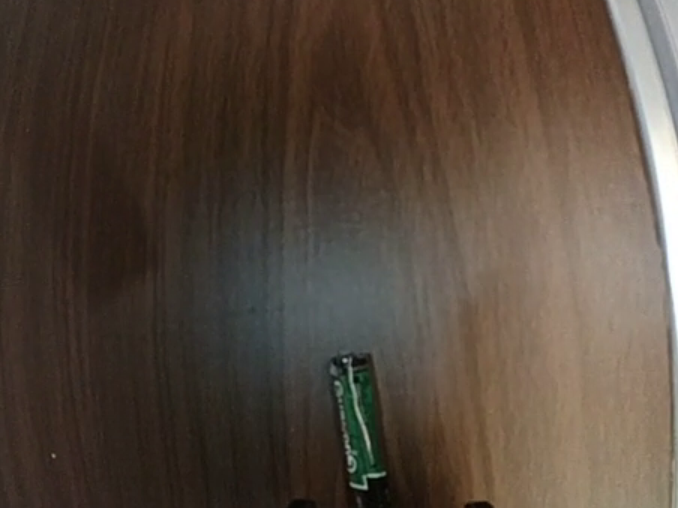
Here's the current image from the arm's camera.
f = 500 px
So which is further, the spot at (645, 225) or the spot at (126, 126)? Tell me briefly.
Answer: Farther: the spot at (126, 126)
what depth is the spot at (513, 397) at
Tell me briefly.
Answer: Roughly 12.4 centimeters.
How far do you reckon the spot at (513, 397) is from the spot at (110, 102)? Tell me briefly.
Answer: 15.8 centimeters
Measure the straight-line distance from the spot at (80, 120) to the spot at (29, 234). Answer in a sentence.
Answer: It comes to 4.4 centimeters.
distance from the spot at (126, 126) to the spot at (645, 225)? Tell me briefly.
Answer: Around 16.4 centimeters.
